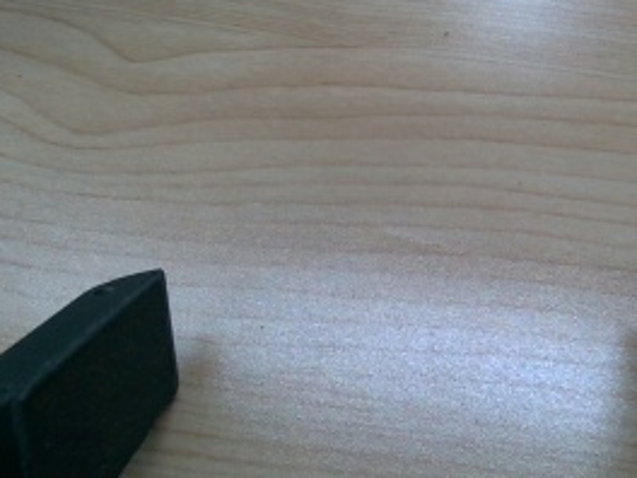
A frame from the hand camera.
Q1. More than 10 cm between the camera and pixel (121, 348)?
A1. no

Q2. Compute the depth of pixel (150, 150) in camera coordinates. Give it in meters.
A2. 0.153 m

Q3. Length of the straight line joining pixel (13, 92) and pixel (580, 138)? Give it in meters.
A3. 0.166 m

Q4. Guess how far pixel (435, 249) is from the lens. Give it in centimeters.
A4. 12.9 cm

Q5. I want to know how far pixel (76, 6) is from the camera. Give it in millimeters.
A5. 189 mm

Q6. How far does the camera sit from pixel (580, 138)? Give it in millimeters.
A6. 141 mm

